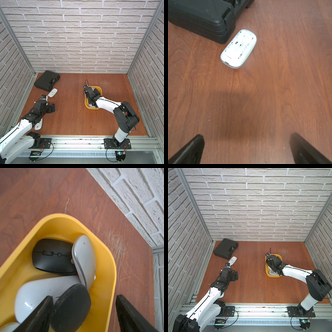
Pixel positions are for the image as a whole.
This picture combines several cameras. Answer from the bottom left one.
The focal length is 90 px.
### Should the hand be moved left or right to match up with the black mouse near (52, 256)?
To grasp the black mouse near (52, 256), the jaws have to slide left.

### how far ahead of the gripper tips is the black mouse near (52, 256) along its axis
Along the gripper's pointing direction, the black mouse near (52, 256) lies ahead of the fingertips by 7.1 cm.

